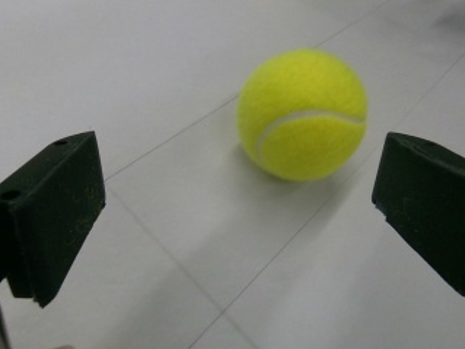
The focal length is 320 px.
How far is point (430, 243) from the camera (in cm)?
7.6
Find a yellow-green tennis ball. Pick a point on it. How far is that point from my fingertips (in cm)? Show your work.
Where the fingertips would meet: pixel (232, 161), depth ≈ 10.8 cm
Yellow-green tennis ball: pixel (303, 97), depth ≈ 13.6 cm
Forward = object depth − fingertip depth = 13.6 − 10.8 = 2.8 cm
Right of the fingertips ≈ 3.2 cm
Down from the fingertips ≈ -2.9 cm
Distance = √(forward² + right² + down²) = √(2.8² + 3.2² + (-2.9)²) = 5.1 cm
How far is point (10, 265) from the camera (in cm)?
6.5
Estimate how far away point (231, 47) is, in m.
0.26
